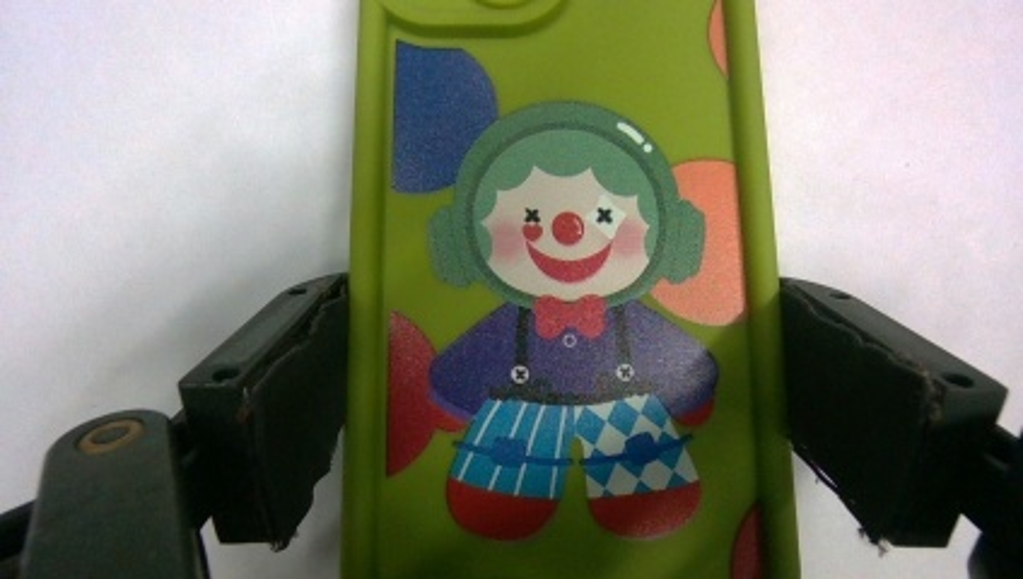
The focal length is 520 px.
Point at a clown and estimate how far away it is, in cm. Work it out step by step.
Position in the image: (565, 227)
Edges: (573, 104), (573, 466)
Apparent span = 466 - 104 = 362 px
Real span ≈ 5.6 cm
Distance from the camera = focal length * real span / apparent span = 520 * 5.6 / 362 = 8.0 cm
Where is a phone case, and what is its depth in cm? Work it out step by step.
Position in the image: (565, 445)
Edges: (351, 289), (775, 289)
Apparent span = 775 - 351 = 424 px
Real span ≈ 6.5 cm
Distance from the camera = focal length * real span / apparent span = 520 * 6.5 / 424 = 8.0 cm
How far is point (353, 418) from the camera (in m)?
0.08
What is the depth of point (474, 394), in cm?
7.7
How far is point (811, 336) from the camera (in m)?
0.07
